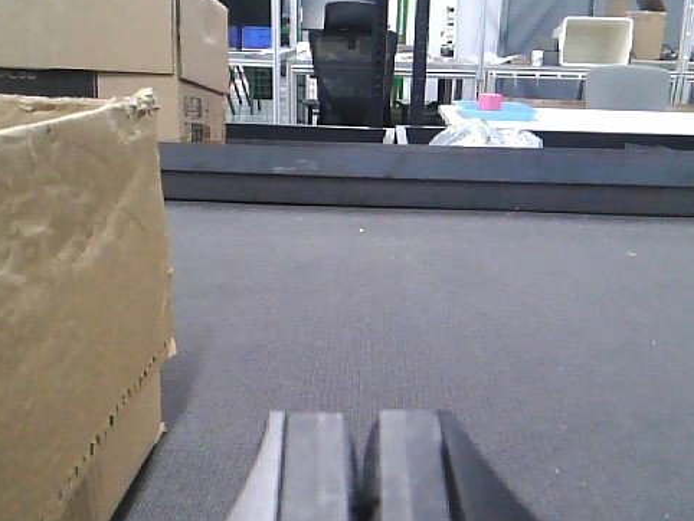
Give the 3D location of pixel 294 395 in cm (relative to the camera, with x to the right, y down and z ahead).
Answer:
(-3.8, 9.6, 50.8)

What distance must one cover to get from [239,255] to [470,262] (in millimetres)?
247

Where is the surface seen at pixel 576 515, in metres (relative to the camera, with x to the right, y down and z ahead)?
(0.119, 0.133, 0.367)

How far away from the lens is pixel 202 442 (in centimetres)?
42.9

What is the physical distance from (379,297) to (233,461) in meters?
0.243

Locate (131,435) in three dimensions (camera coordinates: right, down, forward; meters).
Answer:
(-0.106, 0.086, 0.353)

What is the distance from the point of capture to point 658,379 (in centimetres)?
50.6

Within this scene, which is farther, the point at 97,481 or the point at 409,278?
the point at 409,278

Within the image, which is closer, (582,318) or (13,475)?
(13,475)

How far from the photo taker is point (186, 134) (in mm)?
1086

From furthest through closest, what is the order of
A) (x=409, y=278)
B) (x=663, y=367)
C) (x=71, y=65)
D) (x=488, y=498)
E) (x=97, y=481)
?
(x=71, y=65)
(x=409, y=278)
(x=663, y=367)
(x=97, y=481)
(x=488, y=498)

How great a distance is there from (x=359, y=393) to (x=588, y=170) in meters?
0.655

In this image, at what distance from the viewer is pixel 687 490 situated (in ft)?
1.249

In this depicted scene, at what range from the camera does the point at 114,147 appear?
324 mm

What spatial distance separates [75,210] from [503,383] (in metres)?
0.332

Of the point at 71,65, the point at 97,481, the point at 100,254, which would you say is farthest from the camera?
the point at 71,65

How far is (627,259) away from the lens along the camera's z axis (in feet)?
2.514

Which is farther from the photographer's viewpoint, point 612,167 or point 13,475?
point 612,167

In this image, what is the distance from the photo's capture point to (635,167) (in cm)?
100.4

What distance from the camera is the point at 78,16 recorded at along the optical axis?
908mm

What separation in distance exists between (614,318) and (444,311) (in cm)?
14.6

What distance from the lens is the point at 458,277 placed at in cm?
70.1

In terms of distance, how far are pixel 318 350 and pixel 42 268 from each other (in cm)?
33.8
